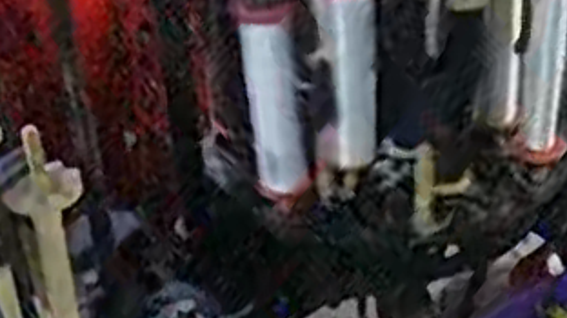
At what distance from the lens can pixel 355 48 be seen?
80.6 centimetres

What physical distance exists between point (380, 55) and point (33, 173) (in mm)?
317

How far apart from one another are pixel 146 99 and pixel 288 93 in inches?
5.54

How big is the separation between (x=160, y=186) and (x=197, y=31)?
13.2 cm

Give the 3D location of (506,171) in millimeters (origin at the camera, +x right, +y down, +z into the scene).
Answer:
(170, 10, 863)

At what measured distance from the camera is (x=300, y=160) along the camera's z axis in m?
0.822

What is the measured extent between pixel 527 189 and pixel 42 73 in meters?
0.389

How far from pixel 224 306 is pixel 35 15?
0.347 meters

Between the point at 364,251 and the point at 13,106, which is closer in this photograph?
the point at 13,106

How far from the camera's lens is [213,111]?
886 mm

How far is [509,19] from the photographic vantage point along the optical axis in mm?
836

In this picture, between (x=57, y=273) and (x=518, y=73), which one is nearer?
(x=57, y=273)

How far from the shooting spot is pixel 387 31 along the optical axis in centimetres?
81.2

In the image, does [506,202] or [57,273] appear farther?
[506,202]

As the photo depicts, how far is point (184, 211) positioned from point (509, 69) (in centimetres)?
27.9

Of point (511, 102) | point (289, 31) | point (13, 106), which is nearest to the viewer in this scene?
point (13, 106)

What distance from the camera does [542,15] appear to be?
79.9cm

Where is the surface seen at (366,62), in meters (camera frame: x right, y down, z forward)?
(0.059, -0.069, 0.818)

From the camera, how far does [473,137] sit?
854mm

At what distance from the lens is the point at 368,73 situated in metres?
0.823

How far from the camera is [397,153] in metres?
0.849

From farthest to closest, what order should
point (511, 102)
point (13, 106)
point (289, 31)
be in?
point (511, 102)
point (289, 31)
point (13, 106)

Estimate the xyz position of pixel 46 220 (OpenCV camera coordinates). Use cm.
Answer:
(-12.4, 3.3, 60.3)
